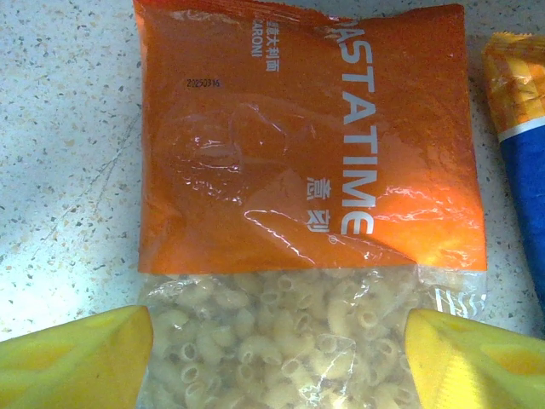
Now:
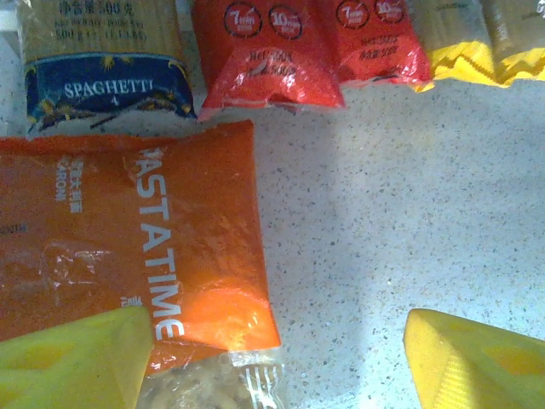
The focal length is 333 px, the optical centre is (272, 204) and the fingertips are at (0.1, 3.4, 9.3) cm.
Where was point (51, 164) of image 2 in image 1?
[245, 21]
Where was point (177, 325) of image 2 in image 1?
[367, 221]
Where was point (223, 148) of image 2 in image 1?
[435, 25]
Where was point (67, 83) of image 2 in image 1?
out of view
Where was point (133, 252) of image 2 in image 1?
[331, 124]
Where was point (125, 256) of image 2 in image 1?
[322, 126]
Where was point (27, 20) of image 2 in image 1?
out of view
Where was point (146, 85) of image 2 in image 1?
out of view
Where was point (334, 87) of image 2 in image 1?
out of view
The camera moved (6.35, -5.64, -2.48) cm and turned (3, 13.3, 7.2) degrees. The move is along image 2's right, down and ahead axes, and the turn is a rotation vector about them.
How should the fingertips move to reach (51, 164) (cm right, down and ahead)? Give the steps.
Same point in image 1: (245, 21)
Lens distortion: small
With the camera's turn undone = (245, 21) rotated by (-3, -13.3, -7.2) degrees = (143, 44)
Shift in y = 44 - 164 = -120 px
Pixels from centre = 44 - 204 = -160 px
Depth = (focal length * move down - pixels from centre * move ahead) / shift = (333 * (-5.64) - (-160) * (-2.48)) / (-120) = (-1878.12 - 396.8) / (-120) = -2274.92 / (-120) = 19.0 cm
Right of the camera: about -12.8 cm
Down from the camera: about -2.3 cm
From the fingertips = (right, down, depth) - fingertips = (-12.8, -2.3, 19.0) - (0.1, 3.4, 9.3) = (-12.9, -5.7, 9.7) cm
If I closed now, would that point be between the fingertips? no
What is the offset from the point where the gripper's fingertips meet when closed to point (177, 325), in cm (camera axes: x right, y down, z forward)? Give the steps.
Same point in image 1: (367, 221)
Lens distortion: small
With the camera's turn undone = (367, 221) rotated by (-3, -13.3, -7.2) degrees = (290, 231)
Shift in x = 290 - 177 = 113 px
Pixels from centre = 290 - 272 = 18 px
Depth = (focal length * move right - pixels from centre * move ahead) / shift = (333 * 6.35 - 18 * (-2.48)) / 113 = (2114.55 - (-44.64)) / 113 = 2159.19 / 113 = 19.1 cm
Right of the camera = (x - centre x) * depth / focal length = (177 - 272) * 19.1 / 333 = -5.4 cm
Down from the camera = (y - centre y) * depth / focal length = (325 - 204) * 19.1 / 333 = 6.9 cm
From the fingertips = (right, down, depth) - fingertips = (-5.4, 6.9, 19.1) - (0.1, 3.4, 9.3) = (-5.5, 3.5, 9.8) cm
If I closed now, would that point be between the fingertips? no
